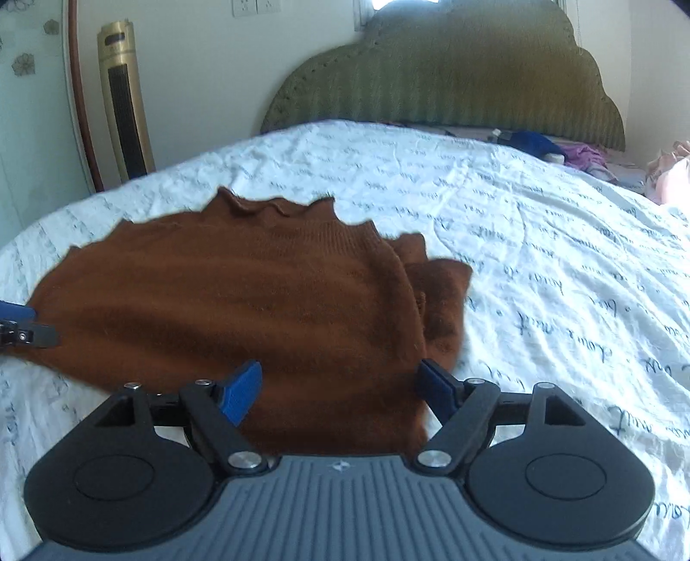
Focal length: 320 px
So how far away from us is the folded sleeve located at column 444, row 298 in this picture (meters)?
0.220 meters.
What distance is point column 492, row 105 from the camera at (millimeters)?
1144 millimeters.
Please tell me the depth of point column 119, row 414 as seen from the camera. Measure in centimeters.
7.0 centimeters.
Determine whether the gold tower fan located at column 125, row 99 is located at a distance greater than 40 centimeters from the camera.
Yep.
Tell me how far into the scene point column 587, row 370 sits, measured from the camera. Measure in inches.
7.0 inches.
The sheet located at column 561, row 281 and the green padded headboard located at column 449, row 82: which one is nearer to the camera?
The sheet.
